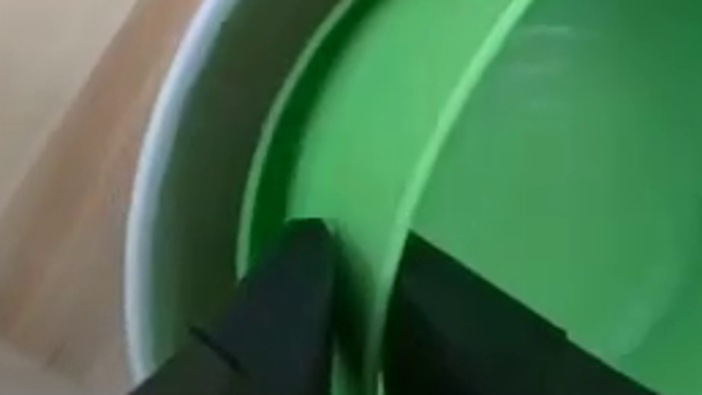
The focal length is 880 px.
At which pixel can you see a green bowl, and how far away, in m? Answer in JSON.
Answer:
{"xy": [700, 126], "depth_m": 0.169}

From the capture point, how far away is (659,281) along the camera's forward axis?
0.579ft

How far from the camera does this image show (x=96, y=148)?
0.192 m

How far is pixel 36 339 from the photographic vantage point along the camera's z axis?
0.656ft

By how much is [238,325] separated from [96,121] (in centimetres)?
12.5

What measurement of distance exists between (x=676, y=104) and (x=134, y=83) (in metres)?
0.110

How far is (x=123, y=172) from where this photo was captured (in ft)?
0.634

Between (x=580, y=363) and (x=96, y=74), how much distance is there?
0.465ft

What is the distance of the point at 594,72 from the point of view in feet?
0.541

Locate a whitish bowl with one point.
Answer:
[183, 99]

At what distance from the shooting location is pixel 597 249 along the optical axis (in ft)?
0.568

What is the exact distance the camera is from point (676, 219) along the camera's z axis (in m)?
0.174

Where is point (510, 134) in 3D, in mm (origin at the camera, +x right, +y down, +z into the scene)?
(29, -12, 164)

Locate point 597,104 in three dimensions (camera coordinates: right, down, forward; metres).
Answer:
(0.045, -0.018, 0.167)

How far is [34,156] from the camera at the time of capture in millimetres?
190
